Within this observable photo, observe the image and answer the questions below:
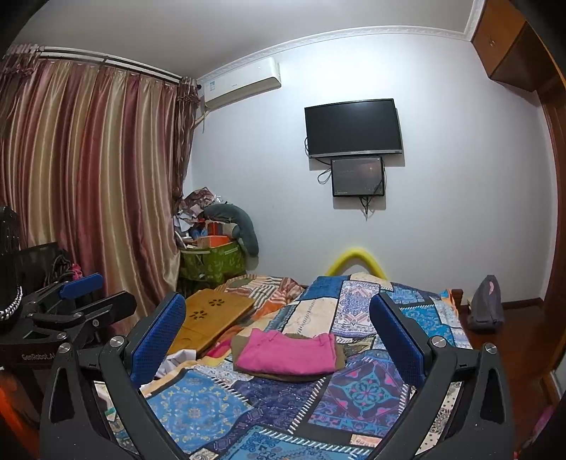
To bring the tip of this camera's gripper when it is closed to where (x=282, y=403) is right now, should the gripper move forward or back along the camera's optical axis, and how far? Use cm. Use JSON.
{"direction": "forward", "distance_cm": 22.3}

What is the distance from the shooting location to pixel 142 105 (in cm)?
156.2

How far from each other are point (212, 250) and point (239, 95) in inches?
61.17

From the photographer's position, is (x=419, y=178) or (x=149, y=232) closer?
(x=419, y=178)

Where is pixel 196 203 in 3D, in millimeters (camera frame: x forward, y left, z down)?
(2096, 814, -322)

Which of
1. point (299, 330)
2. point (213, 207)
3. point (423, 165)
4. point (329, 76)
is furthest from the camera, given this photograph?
point (213, 207)

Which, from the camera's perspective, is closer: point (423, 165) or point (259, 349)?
point (259, 349)

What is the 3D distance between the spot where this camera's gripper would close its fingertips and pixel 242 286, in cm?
119.5

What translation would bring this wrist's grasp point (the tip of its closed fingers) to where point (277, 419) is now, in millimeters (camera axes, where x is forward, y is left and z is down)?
(173, -1, 310)

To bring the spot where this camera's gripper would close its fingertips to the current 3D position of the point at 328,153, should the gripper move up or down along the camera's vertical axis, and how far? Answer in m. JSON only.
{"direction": "up", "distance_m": 0.672}

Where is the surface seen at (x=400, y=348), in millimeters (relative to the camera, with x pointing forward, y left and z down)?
(83, -60, 55)

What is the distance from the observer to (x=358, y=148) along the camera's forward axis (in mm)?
1466

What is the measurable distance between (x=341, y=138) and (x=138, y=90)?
6.503 ft

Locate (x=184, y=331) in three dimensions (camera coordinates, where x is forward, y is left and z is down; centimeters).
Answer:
(76.7, 37.0, 38.9)

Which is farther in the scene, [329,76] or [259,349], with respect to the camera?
[329,76]

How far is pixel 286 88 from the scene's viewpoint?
5.529 feet

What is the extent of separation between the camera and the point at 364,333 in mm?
651

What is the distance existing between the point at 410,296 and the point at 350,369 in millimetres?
514

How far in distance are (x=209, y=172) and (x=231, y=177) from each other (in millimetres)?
307

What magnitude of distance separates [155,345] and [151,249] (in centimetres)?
188.1

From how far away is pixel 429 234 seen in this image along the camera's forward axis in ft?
4.546

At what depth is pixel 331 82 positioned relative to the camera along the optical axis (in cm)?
149.6

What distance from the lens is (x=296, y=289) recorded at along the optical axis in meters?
1.228

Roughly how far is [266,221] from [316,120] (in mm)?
996

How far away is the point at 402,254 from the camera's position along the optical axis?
151.0 cm

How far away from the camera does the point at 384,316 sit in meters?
0.102

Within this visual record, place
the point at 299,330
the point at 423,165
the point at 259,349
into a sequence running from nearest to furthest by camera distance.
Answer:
the point at 259,349 < the point at 299,330 < the point at 423,165
